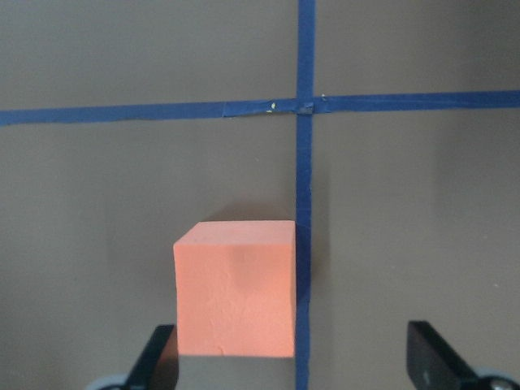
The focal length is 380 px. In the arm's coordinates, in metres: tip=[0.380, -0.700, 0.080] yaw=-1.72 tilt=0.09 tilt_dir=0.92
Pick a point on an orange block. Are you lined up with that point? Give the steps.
Orange block: pixel (236, 288)
Spot straight below the gripper: (290, 310)
Offset right in the image ~ -0.026 m
Offset up in the image ~ 0.011 m
Image right, in the arm's axes = (cos(yaw), sin(yaw)) = (cos(-1.72), sin(-1.72)) = (-0.149, -0.989)
Image up, in the arm's axes = (-sin(yaw), cos(yaw)) = (0.989, -0.149)
Move = offset right * image right + offset up * image up = -0.026 * (-0.149, -0.989) + 0.011 * (0.989, -0.149) = (0.015, 0.024) m
Target = tip + move = (0.380, -0.700) + (0.015, 0.024) = (0.395, -0.676) m
Length of the move = sqrt(0.015**2 + 0.024**2) = 0.028 m
Lined up (within 0.02 m)? 0.028 >= 0.02, so no
